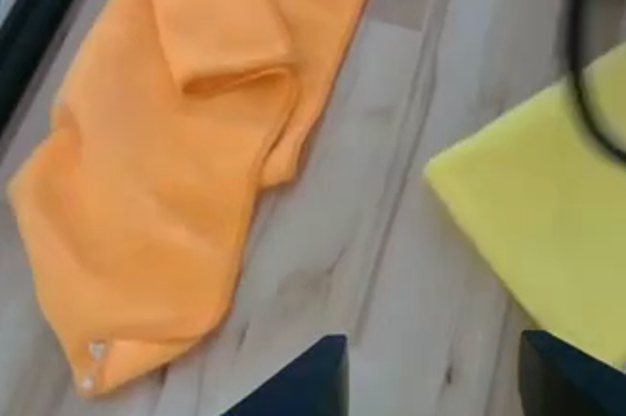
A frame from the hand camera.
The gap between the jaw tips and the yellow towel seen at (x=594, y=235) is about 26.6 centimetres.
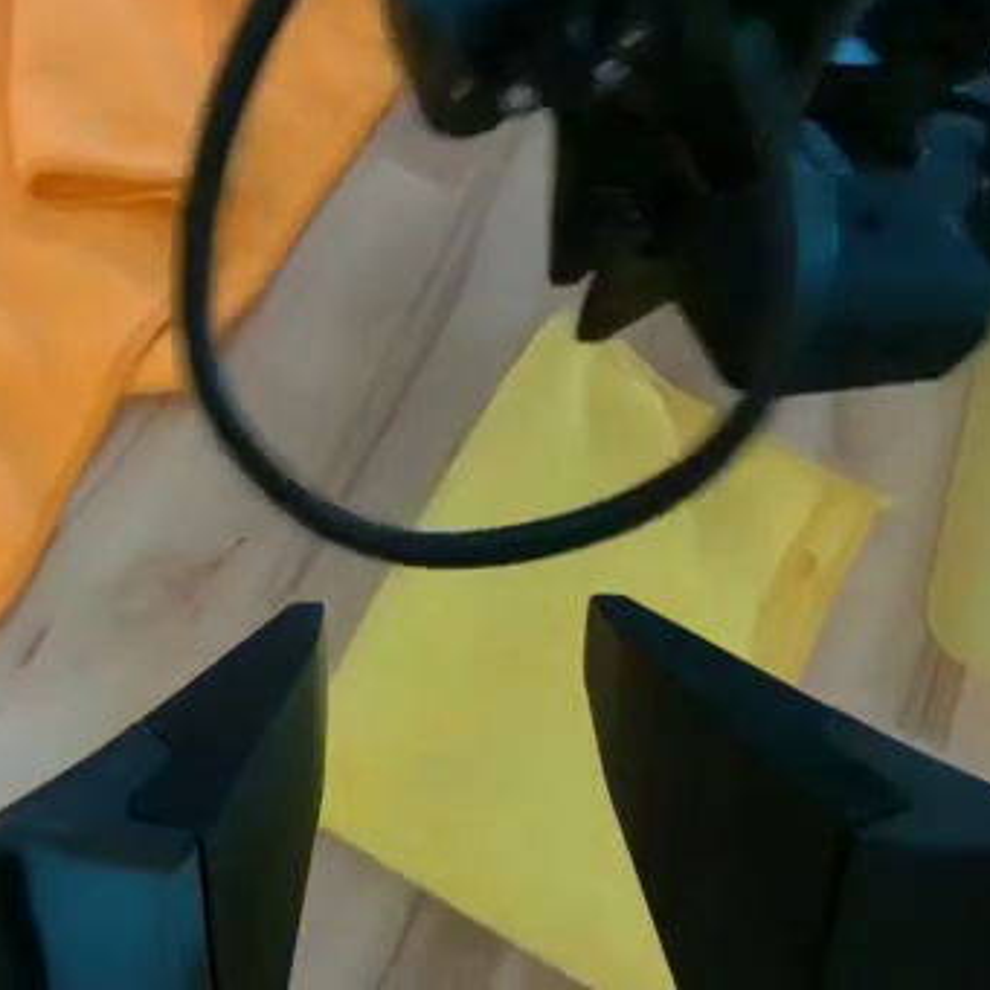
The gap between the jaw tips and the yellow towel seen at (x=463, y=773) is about 21.2 centimetres.
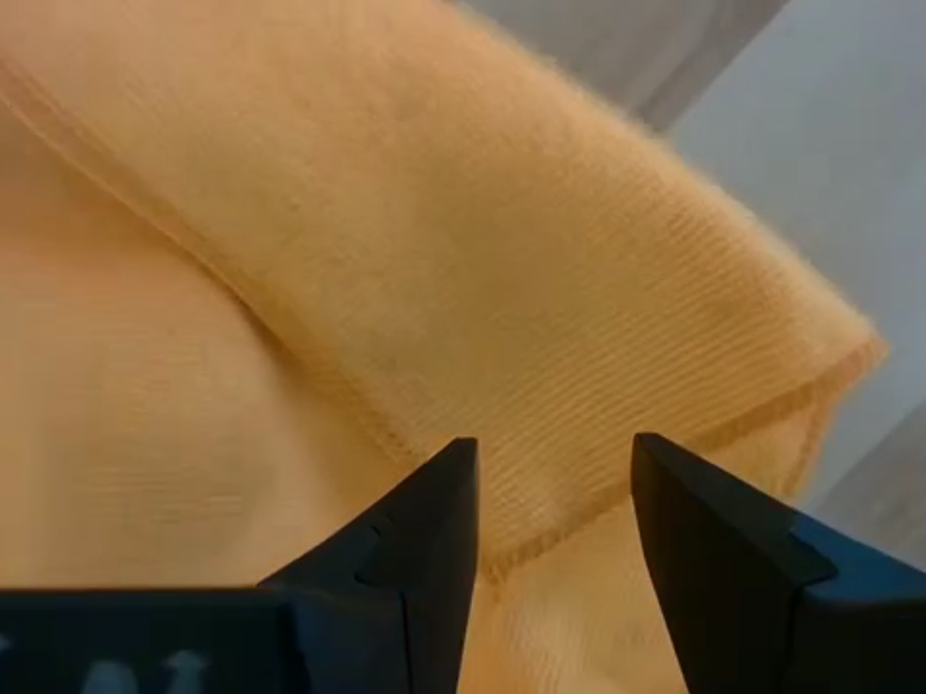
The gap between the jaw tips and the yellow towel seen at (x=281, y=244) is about 6.3 centimetres.
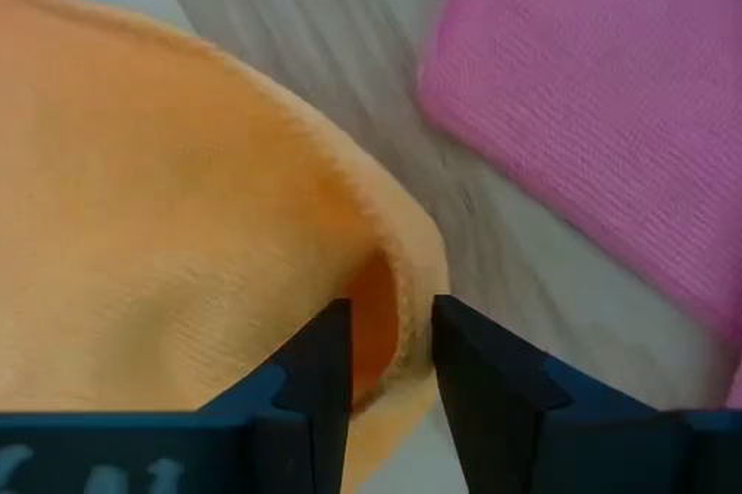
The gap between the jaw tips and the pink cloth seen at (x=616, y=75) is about 8.3 centimetres.
